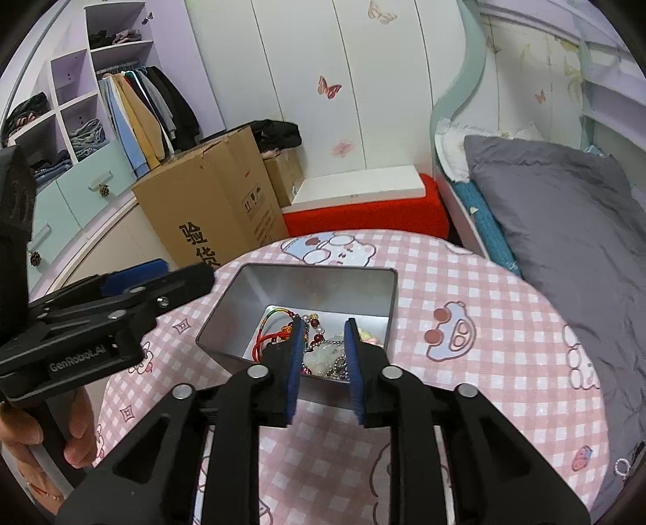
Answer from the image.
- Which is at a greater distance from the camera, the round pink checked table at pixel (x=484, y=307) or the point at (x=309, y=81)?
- the point at (x=309, y=81)
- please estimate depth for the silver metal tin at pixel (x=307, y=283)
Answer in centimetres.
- 22.3 centimetres
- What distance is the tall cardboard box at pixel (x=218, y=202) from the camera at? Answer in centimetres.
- 73.8 centimetres
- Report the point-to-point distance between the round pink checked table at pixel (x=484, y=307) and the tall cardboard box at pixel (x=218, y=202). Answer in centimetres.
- 76.2 centimetres
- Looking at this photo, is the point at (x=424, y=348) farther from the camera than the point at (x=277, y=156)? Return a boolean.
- false
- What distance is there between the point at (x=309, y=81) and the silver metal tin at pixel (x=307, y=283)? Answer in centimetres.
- 121.2 centimetres
